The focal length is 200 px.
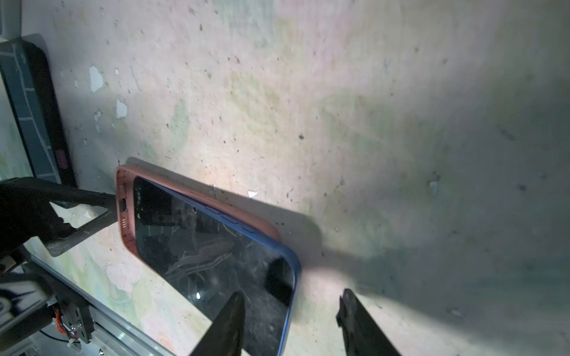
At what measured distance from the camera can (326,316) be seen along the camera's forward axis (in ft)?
0.394

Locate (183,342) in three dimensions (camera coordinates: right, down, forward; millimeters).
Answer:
(-104, 143, 196)

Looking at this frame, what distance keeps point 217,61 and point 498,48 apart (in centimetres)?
12.0

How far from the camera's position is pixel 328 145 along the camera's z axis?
9.7 centimetres

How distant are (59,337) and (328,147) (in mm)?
571

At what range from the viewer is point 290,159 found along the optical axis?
0.350 feet

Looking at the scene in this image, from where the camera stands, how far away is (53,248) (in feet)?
0.517

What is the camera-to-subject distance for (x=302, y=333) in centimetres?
13.1

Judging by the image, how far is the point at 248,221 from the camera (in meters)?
0.121

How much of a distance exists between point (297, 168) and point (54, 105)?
25.4cm

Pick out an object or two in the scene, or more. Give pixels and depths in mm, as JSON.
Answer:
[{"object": "pink phone case", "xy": [125, 212], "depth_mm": 171}]

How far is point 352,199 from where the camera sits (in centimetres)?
9.8

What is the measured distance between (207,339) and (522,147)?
4.92 inches

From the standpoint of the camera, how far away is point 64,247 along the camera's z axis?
161mm

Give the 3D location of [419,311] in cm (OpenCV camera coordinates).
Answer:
(6.3, 5.7, 9.7)

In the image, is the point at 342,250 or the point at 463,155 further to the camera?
the point at 342,250

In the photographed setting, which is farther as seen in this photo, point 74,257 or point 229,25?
point 74,257

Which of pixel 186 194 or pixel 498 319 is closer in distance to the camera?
pixel 498 319
